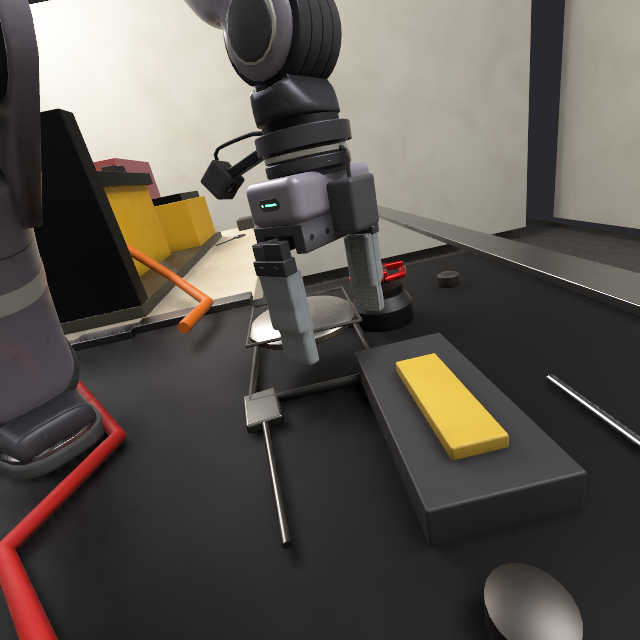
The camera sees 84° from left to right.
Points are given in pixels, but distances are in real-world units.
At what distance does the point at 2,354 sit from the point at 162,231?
119.8 centimetres

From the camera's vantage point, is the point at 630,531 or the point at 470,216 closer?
the point at 630,531

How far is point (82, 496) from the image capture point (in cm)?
32.4

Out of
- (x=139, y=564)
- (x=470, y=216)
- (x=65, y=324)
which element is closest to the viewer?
(x=139, y=564)

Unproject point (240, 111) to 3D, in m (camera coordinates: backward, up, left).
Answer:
(-2.645, 1.545, 0.589)

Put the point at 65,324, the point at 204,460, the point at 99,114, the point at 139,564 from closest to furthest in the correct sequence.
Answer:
the point at 139,564
the point at 204,460
the point at 65,324
the point at 99,114

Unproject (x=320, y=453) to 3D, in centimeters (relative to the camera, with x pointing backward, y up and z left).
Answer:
(-31.4, -11.8, 0.0)

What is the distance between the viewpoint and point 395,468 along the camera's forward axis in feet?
0.93

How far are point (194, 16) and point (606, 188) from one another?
323.1cm

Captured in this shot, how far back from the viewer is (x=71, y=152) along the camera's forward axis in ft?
2.22

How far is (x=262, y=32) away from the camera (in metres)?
0.21

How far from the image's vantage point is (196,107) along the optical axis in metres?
2.60

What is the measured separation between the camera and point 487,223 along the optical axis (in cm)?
316.8

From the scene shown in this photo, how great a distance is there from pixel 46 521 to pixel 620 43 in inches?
144.48

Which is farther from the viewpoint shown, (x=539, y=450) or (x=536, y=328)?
(x=536, y=328)

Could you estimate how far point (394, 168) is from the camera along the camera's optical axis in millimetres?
2912

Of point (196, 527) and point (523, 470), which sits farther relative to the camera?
point (196, 527)

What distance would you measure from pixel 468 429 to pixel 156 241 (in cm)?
134.6

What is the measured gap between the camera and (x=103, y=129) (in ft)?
8.50

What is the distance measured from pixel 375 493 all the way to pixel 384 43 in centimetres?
318.5

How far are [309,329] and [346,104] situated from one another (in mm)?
2948

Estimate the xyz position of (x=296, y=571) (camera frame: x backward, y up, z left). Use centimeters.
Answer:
(-22.5, -15.9, 1.5)

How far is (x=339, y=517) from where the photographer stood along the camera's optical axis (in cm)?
25.4
